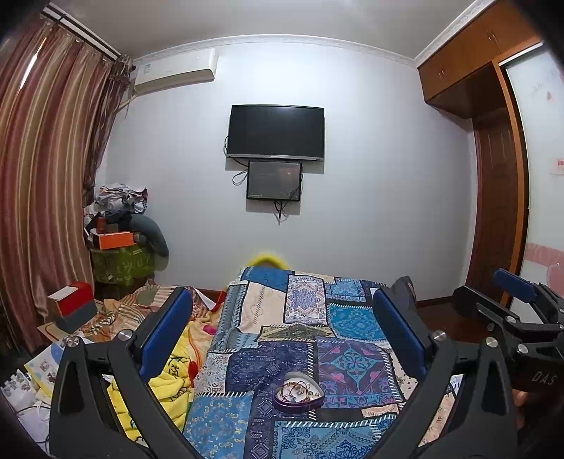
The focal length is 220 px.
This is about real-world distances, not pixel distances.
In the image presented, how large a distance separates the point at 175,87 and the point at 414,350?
2252mm

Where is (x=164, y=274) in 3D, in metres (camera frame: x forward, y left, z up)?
(1.723, 1.082, -0.426)

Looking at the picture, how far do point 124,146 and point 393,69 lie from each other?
107.32 inches

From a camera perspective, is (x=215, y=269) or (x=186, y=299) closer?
(x=186, y=299)

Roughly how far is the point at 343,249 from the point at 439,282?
3.831 feet

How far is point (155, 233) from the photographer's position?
150.9 centimetres

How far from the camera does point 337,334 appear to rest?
626 mm

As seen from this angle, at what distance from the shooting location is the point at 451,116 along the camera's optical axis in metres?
1.543

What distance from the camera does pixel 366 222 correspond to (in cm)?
166.8

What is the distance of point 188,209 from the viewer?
1657 mm

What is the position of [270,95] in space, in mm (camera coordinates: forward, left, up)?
(1546, 102, 1083)

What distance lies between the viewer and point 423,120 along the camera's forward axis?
155.6cm

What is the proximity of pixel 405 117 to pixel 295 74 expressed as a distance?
105.9 centimetres

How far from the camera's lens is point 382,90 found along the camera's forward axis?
5.006ft

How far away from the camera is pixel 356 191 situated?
1639 millimetres

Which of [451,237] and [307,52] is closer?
[307,52]

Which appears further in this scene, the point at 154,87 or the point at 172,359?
the point at 154,87

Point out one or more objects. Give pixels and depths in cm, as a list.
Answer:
- patchwork bedspread (303, 318): 78.2 cm
- single heart-shaped box (298, 392): 34.2 cm
- television (275, 132): 151.9 cm
- smaller monitor (275, 181): 156.5 cm
